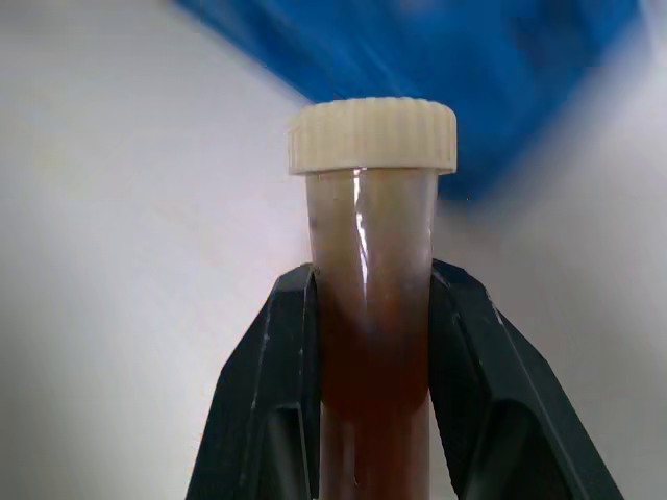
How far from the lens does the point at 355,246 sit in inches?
3.00

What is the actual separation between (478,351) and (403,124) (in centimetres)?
4.0

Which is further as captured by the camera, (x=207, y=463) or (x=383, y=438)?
(x=383, y=438)

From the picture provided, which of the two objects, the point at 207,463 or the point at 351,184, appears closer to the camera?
the point at 207,463

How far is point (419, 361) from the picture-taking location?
0.079m

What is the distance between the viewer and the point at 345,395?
0.079m

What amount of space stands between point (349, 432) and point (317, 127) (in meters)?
0.059

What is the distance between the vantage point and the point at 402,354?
0.077 metres

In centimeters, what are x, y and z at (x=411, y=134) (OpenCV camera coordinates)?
(1.4, -2.0, 7.2)

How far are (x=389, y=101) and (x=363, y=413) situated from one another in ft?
0.190

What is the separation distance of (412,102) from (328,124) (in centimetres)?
1.5

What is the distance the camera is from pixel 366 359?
0.077m

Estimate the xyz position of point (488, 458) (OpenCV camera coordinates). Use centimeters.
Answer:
(2.4, 3.2, 6.2)

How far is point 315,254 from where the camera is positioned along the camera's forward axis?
84 millimetres

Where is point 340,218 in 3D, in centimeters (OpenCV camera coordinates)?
(0.2, -0.5, 7.7)

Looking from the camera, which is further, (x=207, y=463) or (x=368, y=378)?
(x=368, y=378)

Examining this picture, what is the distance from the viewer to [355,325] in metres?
0.077

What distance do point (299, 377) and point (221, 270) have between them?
4.39 inches

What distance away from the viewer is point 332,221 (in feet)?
0.257

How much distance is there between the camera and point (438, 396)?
0.076 metres
